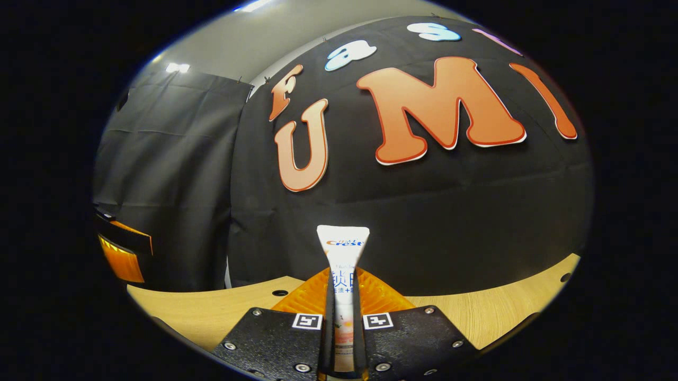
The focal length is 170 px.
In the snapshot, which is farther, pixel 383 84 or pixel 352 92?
pixel 352 92

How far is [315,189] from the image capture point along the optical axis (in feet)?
1.541

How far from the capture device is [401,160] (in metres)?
0.316

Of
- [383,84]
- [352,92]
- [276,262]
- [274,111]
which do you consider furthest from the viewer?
[274,111]

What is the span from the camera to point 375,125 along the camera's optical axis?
1.134 ft

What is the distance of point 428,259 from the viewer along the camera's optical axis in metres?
0.288

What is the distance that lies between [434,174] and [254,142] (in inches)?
29.23

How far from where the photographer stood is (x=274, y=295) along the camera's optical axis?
39.3 cm

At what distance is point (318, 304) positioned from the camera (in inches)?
3.08

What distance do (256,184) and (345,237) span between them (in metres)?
0.617

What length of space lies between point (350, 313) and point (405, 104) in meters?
0.394

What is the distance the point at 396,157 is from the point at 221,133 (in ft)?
2.813

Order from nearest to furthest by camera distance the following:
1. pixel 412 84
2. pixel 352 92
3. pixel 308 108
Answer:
1. pixel 412 84
2. pixel 352 92
3. pixel 308 108

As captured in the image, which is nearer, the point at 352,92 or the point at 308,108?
the point at 352,92

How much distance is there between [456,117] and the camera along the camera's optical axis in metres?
0.234

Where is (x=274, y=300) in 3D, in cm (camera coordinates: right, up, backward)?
(-18.5, -32.7, -35.5)

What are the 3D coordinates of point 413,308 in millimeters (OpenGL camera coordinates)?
(36, -64, -62)

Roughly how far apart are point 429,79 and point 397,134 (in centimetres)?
18.2

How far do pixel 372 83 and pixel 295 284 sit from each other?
0.719 meters

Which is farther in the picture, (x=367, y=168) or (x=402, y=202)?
(x=367, y=168)

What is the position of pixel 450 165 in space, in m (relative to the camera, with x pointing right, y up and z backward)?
(0.198, 0.063, -0.260)

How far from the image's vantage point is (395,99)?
0.307 m

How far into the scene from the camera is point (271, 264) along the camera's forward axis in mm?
591
